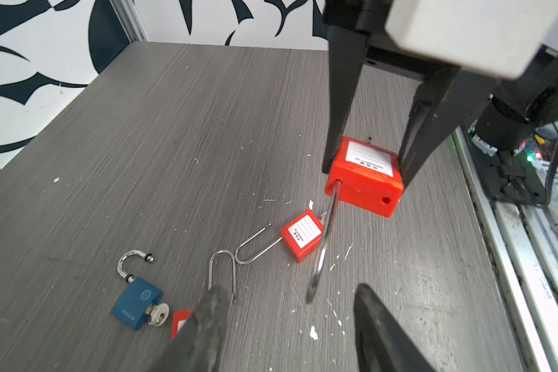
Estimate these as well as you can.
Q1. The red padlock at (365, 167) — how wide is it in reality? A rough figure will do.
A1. Approximately 4 centimetres.

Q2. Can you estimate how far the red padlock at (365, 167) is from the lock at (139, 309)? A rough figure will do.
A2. Approximately 28 centimetres.

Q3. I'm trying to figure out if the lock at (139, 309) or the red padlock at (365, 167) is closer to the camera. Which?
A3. The red padlock.

